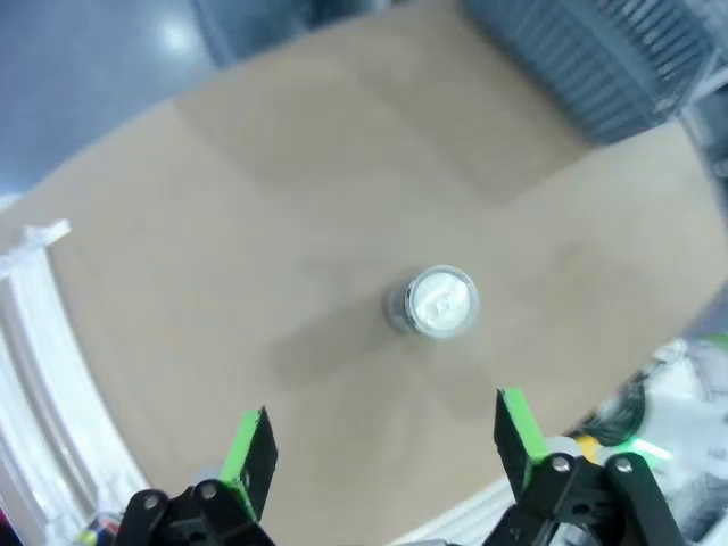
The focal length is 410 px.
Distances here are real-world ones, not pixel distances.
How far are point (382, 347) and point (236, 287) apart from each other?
16.7 cm

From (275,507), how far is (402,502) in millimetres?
143

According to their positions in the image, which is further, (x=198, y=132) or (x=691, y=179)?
(x=691, y=179)

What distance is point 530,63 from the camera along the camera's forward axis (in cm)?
46.3

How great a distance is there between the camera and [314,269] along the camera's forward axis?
430 mm

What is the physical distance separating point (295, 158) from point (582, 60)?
0.359m

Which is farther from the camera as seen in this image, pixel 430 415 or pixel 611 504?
pixel 430 415

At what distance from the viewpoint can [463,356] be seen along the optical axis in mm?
443

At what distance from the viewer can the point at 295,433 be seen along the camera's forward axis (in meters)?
0.416

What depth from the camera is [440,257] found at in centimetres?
44.7

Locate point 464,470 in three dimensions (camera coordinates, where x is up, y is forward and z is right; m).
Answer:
(-0.221, 0.435, 0.116)

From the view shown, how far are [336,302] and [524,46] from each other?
40.1 centimetres

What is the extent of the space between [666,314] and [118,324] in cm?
71.1

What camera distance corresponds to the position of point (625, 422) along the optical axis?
0.583m

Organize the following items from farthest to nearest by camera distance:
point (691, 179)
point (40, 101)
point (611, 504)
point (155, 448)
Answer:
point (40, 101)
point (691, 179)
point (155, 448)
point (611, 504)

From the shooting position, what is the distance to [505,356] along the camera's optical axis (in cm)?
44.9

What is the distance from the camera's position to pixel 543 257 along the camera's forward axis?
1.517ft

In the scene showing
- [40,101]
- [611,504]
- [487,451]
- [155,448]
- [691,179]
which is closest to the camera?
[611,504]

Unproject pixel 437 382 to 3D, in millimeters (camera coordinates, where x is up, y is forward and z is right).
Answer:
(-113, 438, 80)

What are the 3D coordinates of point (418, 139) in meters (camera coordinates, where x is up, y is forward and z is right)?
(0.161, 0.452, 0.061)

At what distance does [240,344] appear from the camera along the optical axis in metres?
0.416

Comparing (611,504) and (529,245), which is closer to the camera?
(611,504)

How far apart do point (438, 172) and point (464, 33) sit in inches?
8.32
